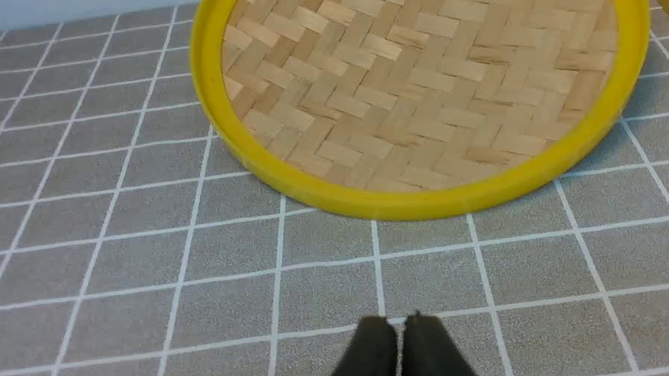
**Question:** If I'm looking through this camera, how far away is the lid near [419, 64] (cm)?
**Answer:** 38.4cm

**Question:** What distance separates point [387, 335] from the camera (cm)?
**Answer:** 10.5cm

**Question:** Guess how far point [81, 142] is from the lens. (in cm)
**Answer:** 42.1cm

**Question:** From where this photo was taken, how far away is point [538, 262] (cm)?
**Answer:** 29.8cm

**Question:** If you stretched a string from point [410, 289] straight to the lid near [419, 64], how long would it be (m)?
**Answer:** 0.146m

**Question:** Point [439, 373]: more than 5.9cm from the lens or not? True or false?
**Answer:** True

